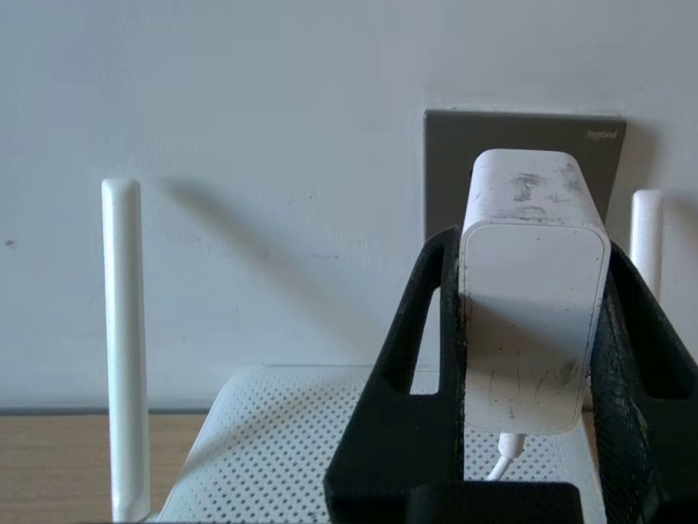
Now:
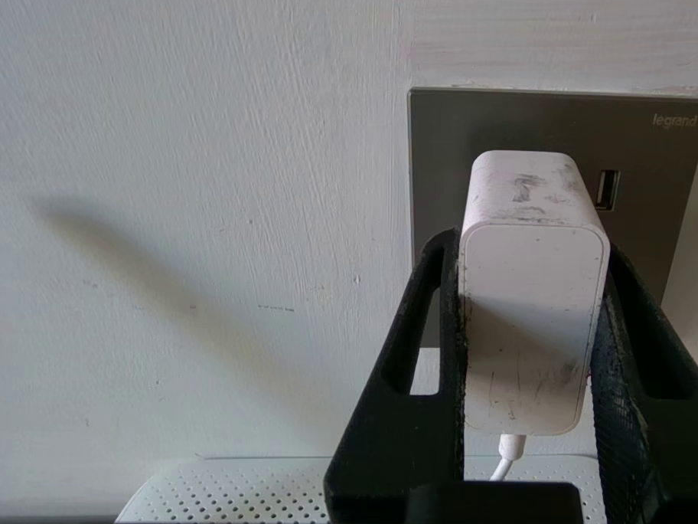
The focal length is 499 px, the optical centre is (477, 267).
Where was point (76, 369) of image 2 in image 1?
[179, 299]
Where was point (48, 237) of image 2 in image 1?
[168, 205]
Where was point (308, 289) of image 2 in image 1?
[350, 243]
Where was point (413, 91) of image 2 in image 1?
[427, 112]
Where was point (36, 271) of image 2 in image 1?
[158, 228]
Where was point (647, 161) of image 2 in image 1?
[584, 161]
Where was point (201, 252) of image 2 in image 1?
[276, 217]
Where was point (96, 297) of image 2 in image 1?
[198, 247]
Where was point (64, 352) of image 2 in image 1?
[172, 286]
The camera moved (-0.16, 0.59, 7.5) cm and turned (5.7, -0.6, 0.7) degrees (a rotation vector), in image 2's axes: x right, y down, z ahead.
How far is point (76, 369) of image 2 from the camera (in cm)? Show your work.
In image 1: (179, 299)
Lens distortion: small
With the camera's turn undone = (179, 299) rotated by (-5.7, 0.6, -0.7) degrees = (183, 353)
Parallax in x = 183 - 76 = 107 px
Pixels from centre = 183 - 477 = -294 px
Depth = (focal length × move right - pixels from centre × move ahead) / parallax = (499 × (-0.16) - (-294) × 7.5) / 107 = (-79.84 - (-2205)) / 107 = 2125.16 / 107 = 19.9 cm
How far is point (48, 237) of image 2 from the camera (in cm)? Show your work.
In image 1: (168, 205)
Lens distortion: small
With the camera's turn undone = (168, 205) rotated by (-5.7, 0.6, -0.7) degrees = (177, 259)
Parallax in x = 177 - 48 = 129 px
Pixels from centre = 177 - 477 = -300 px
Depth = (focal length × move right - pixels from centre × move ahead) / parallax = (499 × (-0.16) - (-300) × 7.5) / 129 = (-79.84 - (-2250)) / 129 = 2170.16 / 129 = 16.8 cm
